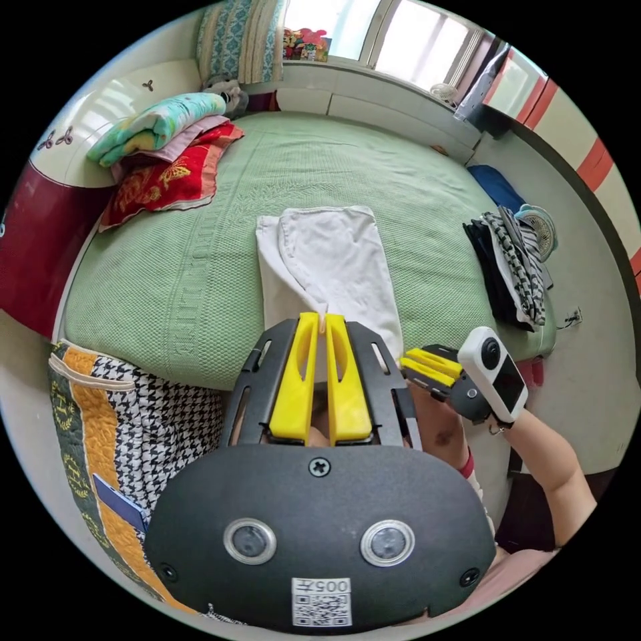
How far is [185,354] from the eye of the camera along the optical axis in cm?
31.2

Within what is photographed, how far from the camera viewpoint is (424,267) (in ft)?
1.534

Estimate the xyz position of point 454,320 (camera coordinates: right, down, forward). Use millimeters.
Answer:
(349, -14, 431)

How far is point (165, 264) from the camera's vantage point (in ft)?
1.131

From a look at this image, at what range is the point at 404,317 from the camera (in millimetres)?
416

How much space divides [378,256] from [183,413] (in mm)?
667

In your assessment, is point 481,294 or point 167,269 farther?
point 481,294

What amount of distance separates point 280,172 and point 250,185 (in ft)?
0.402

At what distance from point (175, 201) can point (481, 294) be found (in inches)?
40.00

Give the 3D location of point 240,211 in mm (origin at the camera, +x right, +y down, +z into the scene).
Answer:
(-225, -307, 427)

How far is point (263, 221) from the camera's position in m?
0.411

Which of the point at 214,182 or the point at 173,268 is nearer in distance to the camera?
the point at 173,268

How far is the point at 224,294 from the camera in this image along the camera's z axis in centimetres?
36.2

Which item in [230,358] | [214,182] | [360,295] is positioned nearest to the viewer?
[230,358]

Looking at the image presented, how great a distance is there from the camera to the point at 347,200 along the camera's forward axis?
1.591ft

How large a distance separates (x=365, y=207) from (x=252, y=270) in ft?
1.209

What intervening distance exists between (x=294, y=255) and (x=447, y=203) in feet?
2.463

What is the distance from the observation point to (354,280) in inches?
15.86

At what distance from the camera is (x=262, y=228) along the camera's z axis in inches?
15.77

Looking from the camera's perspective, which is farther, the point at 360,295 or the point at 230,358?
the point at 360,295

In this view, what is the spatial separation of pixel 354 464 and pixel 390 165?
1.039 meters

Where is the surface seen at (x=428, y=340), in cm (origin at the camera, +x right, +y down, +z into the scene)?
(25.0, 3.4, 40.8)

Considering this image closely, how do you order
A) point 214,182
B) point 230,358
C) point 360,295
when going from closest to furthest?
point 230,358 < point 360,295 < point 214,182
